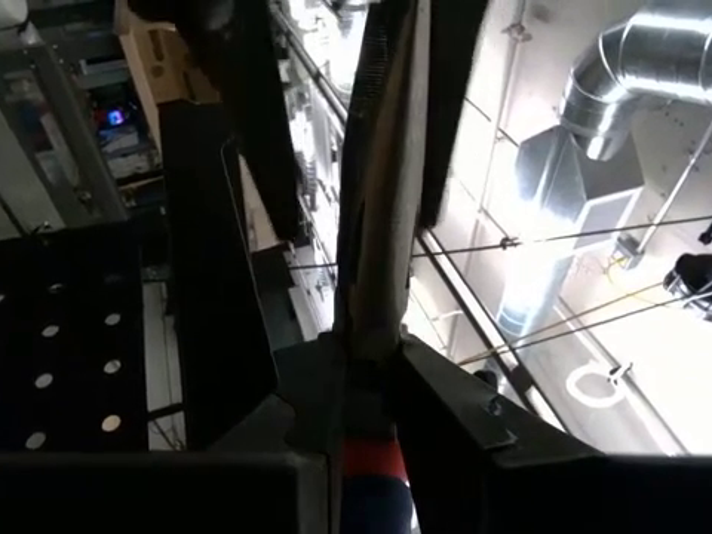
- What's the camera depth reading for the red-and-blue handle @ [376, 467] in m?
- about 0.092 meters
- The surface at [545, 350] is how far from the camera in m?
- about 3.419 meters
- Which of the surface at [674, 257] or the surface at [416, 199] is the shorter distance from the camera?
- the surface at [416, 199]
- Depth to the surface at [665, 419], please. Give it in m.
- about 2.679 meters
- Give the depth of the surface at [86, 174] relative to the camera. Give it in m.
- about 2.158 meters
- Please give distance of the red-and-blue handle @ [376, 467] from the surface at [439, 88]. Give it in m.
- about 0.078 meters
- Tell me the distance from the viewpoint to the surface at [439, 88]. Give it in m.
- about 0.102 meters
